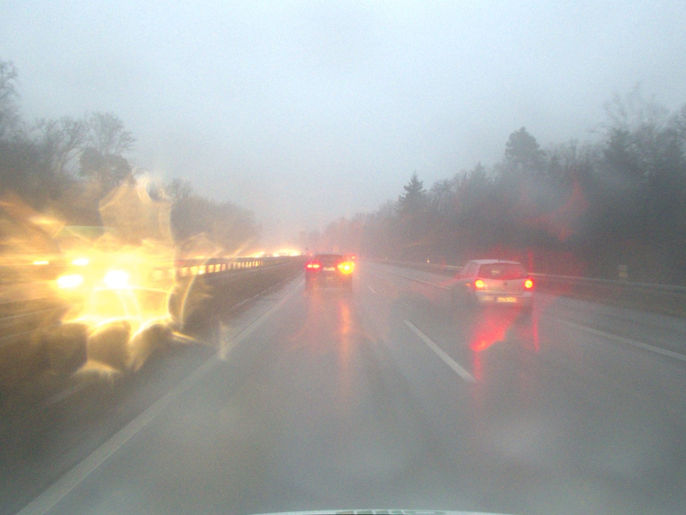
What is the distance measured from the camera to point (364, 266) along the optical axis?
25.9 m

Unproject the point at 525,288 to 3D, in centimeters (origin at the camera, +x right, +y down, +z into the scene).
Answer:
(426, 69, 1612)

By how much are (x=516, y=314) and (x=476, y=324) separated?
98cm

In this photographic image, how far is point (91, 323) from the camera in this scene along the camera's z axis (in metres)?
9.68

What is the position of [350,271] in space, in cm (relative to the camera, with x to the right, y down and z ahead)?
(29, 49, 2594)

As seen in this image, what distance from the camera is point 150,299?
1232cm

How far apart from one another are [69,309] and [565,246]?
11211mm

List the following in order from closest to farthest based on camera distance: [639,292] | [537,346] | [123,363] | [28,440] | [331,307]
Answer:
[28,440]
[123,363]
[537,346]
[639,292]
[331,307]

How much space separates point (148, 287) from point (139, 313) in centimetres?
308

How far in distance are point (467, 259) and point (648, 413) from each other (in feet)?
31.4

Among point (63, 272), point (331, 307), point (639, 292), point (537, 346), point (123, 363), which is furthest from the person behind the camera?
point (331, 307)

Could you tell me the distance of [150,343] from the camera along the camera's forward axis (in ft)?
32.0

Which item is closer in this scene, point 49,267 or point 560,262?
point 49,267

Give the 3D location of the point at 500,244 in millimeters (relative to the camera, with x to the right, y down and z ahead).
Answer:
(3698, -295, 16188)

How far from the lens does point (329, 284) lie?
25877mm

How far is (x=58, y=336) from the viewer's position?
8.63 m

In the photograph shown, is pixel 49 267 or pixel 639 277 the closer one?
pixel 49 267

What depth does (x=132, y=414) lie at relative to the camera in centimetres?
653

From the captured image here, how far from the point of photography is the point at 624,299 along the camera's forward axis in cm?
2370

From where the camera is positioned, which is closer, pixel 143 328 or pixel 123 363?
pixel 123 363

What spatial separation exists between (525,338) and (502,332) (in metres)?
0.56

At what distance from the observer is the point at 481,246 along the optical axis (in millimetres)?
16316

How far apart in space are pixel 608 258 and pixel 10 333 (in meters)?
20.6
